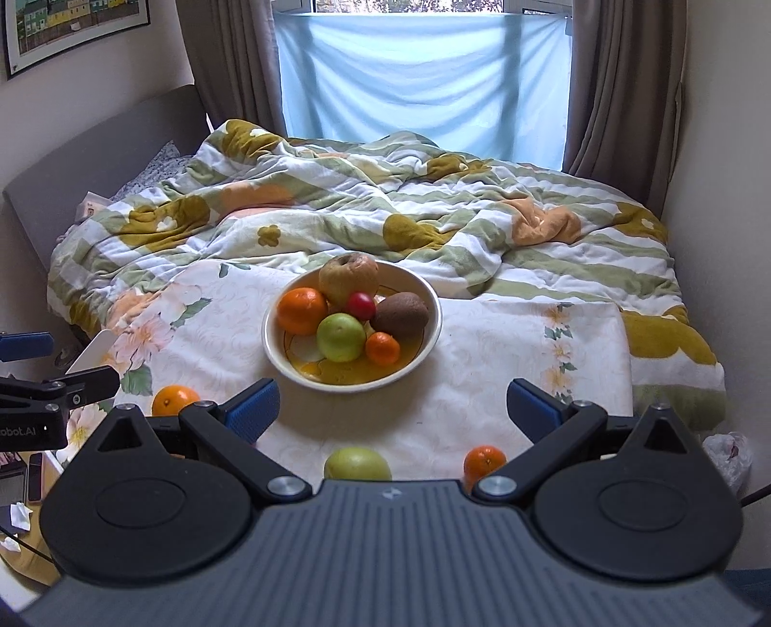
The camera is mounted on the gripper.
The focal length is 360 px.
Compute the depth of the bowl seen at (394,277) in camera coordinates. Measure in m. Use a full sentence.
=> From the viewpoint of this photo, the bowl seen at (394,277) is 0.450 m away.
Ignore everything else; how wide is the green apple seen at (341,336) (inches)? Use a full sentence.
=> Side to side, the width of the green apple seen at (341,336) is about 2.0 in.
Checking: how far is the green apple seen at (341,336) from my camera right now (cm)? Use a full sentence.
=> The distance between the lens and the green apple seen at (341,336) is 35.1 cm.
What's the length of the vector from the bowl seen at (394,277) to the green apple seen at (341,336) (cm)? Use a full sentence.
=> The green apple seen at (341,336) lies at a distance from the bowl seen at (394,277) of about 12.9 cm.
